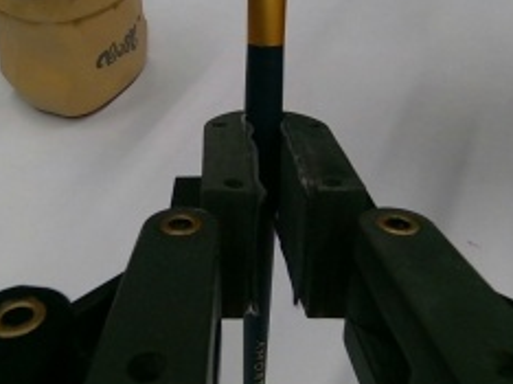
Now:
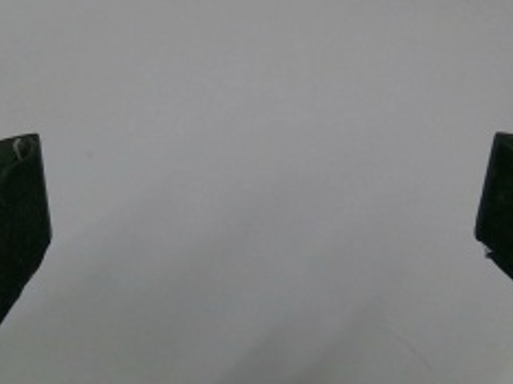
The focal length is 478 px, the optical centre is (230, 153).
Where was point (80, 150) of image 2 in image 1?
out of view
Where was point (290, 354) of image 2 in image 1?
out of view
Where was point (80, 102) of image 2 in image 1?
out of view
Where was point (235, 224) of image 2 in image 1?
out of view
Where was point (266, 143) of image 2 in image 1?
out of view
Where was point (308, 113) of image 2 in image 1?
out of view
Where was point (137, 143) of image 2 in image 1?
out of view
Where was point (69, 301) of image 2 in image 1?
out of view
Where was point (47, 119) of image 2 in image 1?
out of view
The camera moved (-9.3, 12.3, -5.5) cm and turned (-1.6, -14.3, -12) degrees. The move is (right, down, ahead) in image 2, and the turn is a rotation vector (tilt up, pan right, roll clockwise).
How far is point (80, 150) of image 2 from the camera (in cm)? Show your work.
Match in image 1: out of view, so can't triangulate
Depth by eye ≈ 20.1 cm
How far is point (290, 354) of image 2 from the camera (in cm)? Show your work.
Match in image 1: out of view, so can't triangulate
Depth by eye ≈ 14.7 cm
